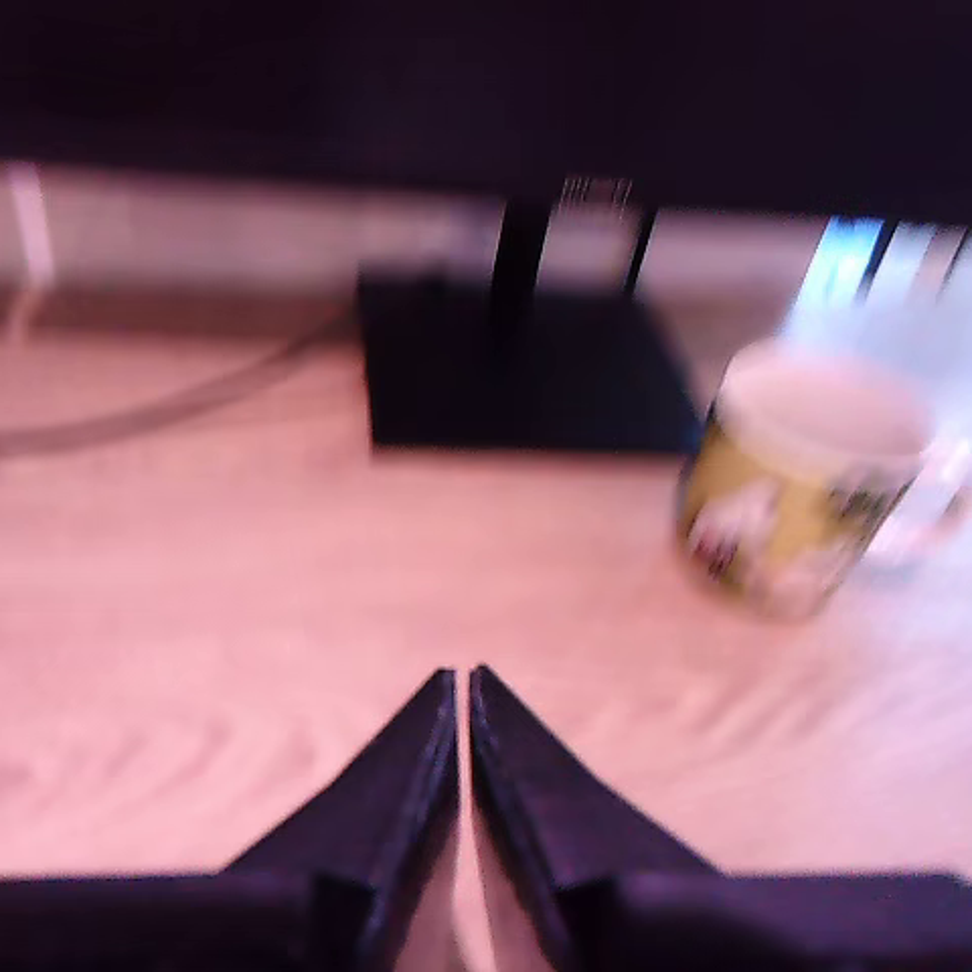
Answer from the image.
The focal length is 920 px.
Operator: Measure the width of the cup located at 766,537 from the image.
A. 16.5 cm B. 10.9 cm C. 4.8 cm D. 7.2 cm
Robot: B.
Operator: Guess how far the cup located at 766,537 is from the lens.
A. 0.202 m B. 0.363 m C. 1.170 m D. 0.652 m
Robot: B.
